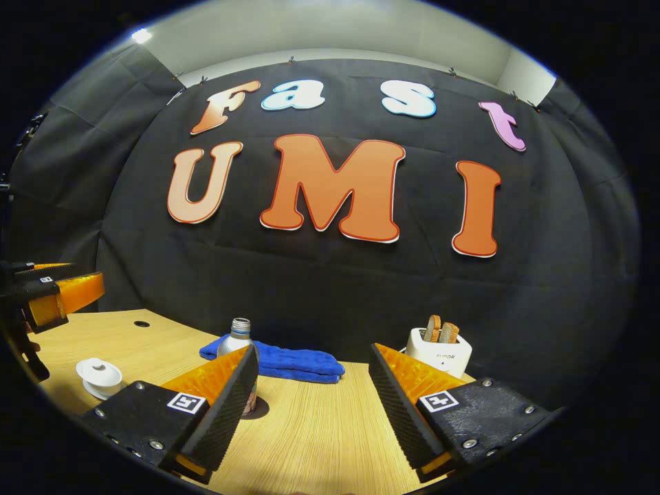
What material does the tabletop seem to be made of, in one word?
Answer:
Wood
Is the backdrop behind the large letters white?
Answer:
No, it's black
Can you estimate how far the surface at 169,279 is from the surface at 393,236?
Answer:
684 mm.
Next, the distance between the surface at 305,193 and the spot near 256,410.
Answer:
545 mm.
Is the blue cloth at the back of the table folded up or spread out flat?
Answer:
Folded up
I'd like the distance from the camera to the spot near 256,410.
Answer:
250 mm.
